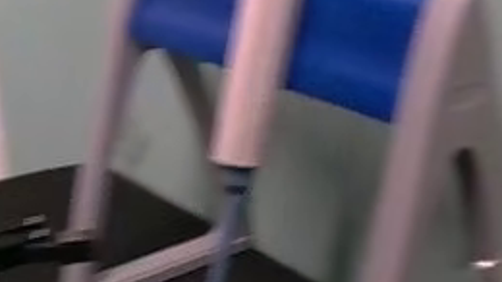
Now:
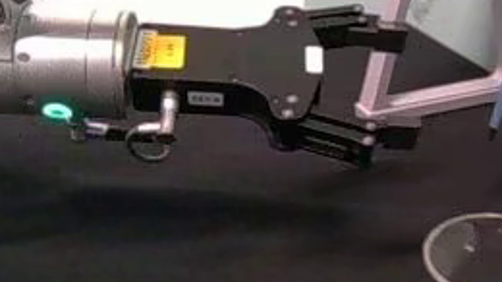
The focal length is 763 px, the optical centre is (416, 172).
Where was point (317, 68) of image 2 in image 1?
out of view
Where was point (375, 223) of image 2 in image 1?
out of view
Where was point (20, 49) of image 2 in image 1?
out of view
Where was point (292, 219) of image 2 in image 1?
out of view
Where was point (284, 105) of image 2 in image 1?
out of view
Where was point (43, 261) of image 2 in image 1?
out of view
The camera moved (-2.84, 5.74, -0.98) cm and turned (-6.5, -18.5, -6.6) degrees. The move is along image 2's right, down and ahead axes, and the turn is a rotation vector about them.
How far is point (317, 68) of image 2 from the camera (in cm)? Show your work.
Match in image 1: out of view, so can't triangulate
Estimated depth ≈ 39.9 cm
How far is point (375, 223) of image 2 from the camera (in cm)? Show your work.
Match in image 1: out of view, so can't triangulate
Estimated depth ≈ 50.0 cm
